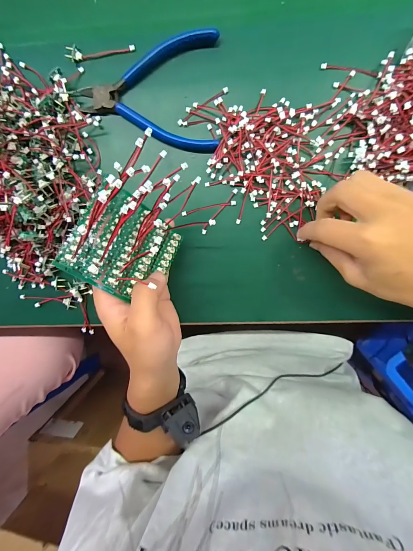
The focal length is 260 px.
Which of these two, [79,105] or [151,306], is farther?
[79,105]

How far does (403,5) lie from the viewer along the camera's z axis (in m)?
0.25

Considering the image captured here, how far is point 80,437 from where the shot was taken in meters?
0.72

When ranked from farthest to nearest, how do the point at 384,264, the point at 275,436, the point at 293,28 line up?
the point at 275,436 > the point at 293,28 > the point at 384,264

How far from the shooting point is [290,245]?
276 mm

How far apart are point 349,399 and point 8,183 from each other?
0.45 m

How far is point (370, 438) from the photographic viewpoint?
0.916 ft

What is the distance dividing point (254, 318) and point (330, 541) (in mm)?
188

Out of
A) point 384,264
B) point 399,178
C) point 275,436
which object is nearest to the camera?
point 384,264

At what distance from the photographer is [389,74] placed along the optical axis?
0.779ft

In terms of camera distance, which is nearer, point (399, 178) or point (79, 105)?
point (399, 178)

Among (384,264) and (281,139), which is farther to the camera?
(281,139)

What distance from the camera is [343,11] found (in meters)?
0.26

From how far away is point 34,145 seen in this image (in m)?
0.26

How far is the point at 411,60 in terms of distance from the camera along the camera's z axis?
0.23m

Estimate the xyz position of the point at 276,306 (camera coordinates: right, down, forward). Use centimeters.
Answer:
(7.7, 3.4, 28.8)

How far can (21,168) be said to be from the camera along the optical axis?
0.826 ft

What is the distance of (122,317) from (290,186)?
0.20 meters

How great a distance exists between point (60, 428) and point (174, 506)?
666 millimetres

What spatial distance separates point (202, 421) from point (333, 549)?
195 millimetres

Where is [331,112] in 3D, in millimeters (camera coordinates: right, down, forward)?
(121, -157, 252)

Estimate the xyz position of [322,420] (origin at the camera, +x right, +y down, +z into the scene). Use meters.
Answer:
(0.140, 0.176, 0.317)

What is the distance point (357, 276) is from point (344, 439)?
0.636 ft
